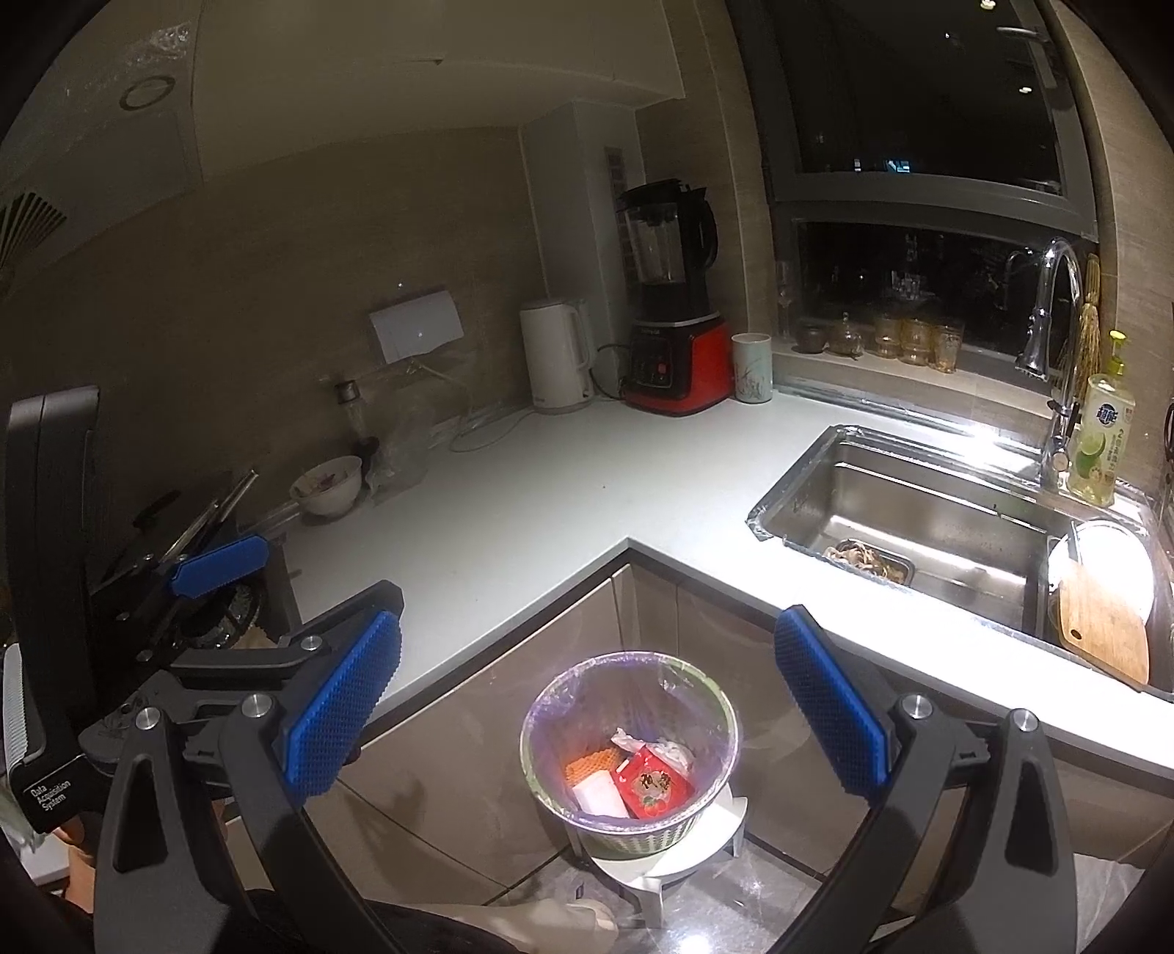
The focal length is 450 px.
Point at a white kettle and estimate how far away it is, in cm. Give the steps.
Position in the image: (552, 326)
Edges: (527, 361), (591, 350)
Size in pixels = sqrt((591 - 527)**2 + (361 - 350)**2) = 65 px
Real size ~ 14.8 cm
Depth = focal length * real size / size in pixels = 450 * 14.8 / 65 = 102.5 cm
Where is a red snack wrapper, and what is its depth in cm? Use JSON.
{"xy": [650, 787], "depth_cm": 55.2}
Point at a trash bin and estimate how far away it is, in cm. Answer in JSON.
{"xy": [650, 697], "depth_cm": 59.6}
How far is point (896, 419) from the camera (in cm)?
74.4
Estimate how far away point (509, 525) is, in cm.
65.9
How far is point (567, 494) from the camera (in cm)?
70.9
